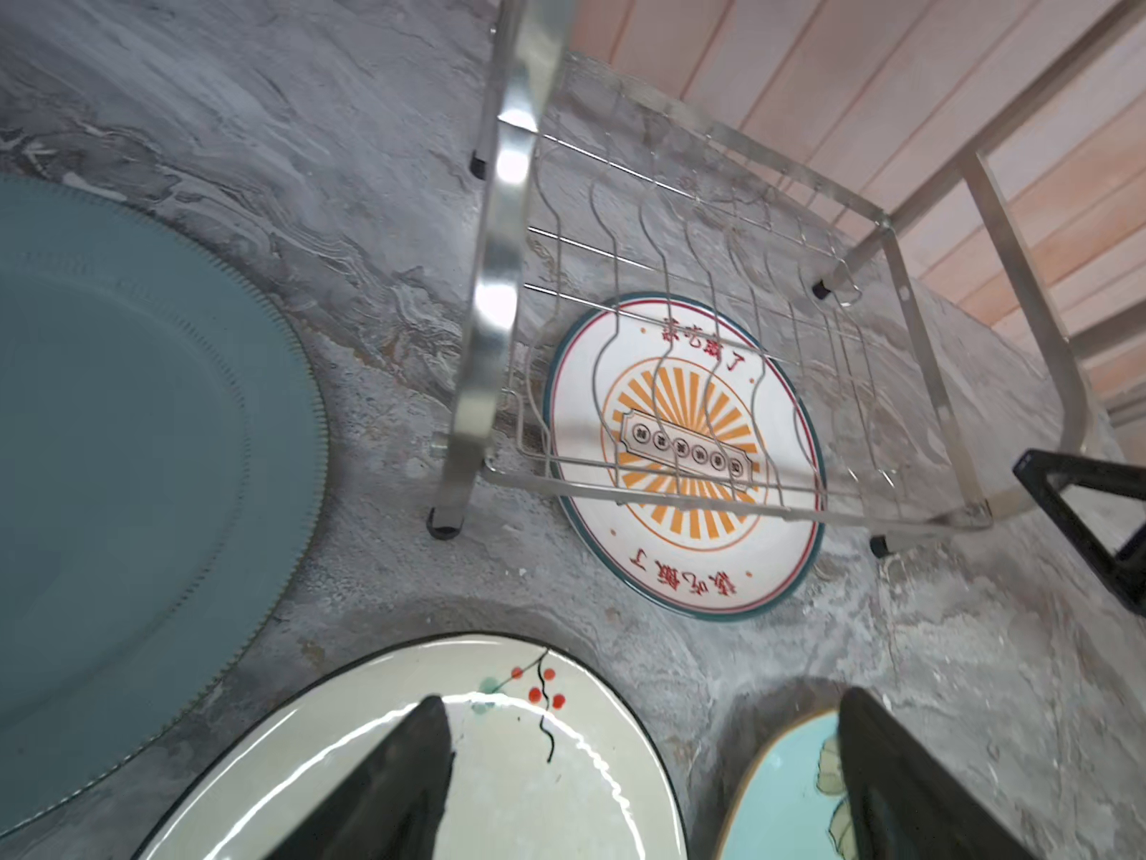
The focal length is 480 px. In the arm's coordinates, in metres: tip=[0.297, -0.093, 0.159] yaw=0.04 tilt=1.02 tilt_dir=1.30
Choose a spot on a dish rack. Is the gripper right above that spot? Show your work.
Dish rack: at (490, 297)
Spot straight below the gripper: (497, 710)
Gap right in the image ≈ -0.041 m
Gap up in the image ≈ 0.091 m
Image right, in the arm's axes = (cos(yaw), sin(yaw)) = (cos(0.04), sin(0.04)) = (0.999, 0.040)
Image up, in the arm's axes = (-sin(yaw), cos(yaw)) = (-0.040, 0.999)
Move = gap right × image right + gap up × image up = -0.041 × (0.999, 0.040) + 0.091 × (-0.040, 0.999) = (-0.045, 0.089) m
Goal = tip + move = (0.297, -0.093) + (-0.045, 0.089) = (0.252, -0.004) m
Length of the move = √((-0.045)² + 0.089²) = 0.100 m
Lined up (within 0.02 m)? 0.100 ≥ 0.02, so no
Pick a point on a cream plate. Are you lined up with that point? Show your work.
Cream plate: at (490, 744)
Spot straight below the gripper: (497, 710)
Gap right in the image ≈ -0.001 m
Gap up in the image ≈ -0.012 m
Image right, in the arm's axes = (cos(yaw), sin(yaw)) = (cos(0.04), sin(0.04)) = (0.999, 0.040)
Image up, in the arm's axes = (-sin(yaw), cos(yaw)) = (-0.040, 0.999)
Move = gap right × image right + gap up × image up = -0.001 × (0.999, 0.040) + (-0.012) × (-0.040, 0.999) = (-0.001, -0.012) m
Goal = tip + move = (0.297, -0.093) + (-0.001, -0.012) = (0.296, -0.105) m
Length of the move = √((-0.001)² + (-0.012)²) = 0.012 m
Lined up (within 0.02 m)? 0.012 < 0.02, so yes
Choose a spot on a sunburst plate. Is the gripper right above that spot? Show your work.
Sunburst plate: at (683, 452)
Spot straight below the gripper: (497, 710)
Gap right in the image ≈ 0.101 m
Gap up in the image ≈ 0.137 m
Image right, in the arm's axes = (cos(yaw), sin(yaw)) = (cos(0.04), sin(0.04)) = (0.999, 0.040)
Image up, in the arm's axes = (-sin(yaw), cos(yaw)) = (-0.040, 0.999)
Move = gap right × image right + gap up × image up = 0.101 × (0.999, 0.040) + 0.137 × (-0.040, 0.999) = (0.095, 0.141) m
Goal = tip + move = (0.297, -0.093) + (0.095, 0.141) = (0.392, 0.048) m
Length of the move = √(0.095² + 0.141²) = 0.170 m
Lined up (within 0.02 m)? 0.170 ≥ 0.02, so no
